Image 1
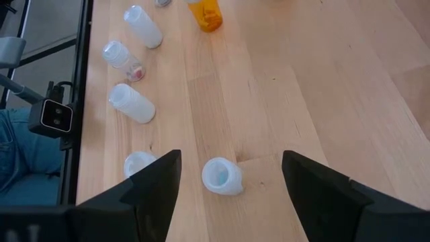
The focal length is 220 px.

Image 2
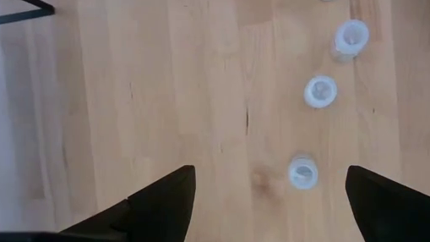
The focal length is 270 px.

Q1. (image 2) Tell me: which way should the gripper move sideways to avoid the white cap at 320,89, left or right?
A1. left

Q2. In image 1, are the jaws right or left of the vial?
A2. right

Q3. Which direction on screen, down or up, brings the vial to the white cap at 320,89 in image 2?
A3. down

